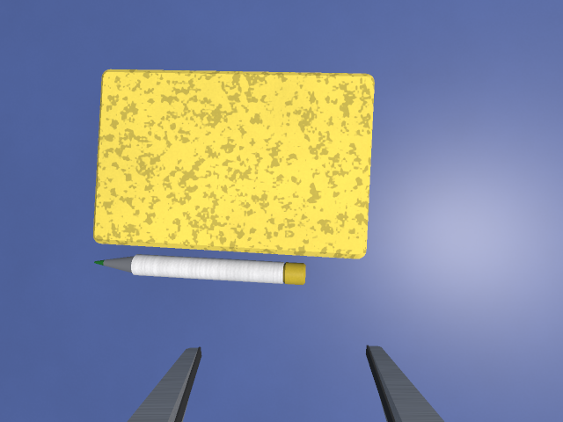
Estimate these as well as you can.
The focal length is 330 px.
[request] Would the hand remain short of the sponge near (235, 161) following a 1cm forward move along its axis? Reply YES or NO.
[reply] YES
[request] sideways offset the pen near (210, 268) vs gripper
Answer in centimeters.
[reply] Maybe 3.3cm to the left.
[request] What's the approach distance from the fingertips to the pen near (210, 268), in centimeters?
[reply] About 3.5cm, forward only.
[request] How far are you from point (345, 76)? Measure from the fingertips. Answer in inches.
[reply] 4.1in from the fingertips.
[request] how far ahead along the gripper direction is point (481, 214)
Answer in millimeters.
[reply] 44mm forward.
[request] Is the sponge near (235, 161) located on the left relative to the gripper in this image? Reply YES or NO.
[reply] YES
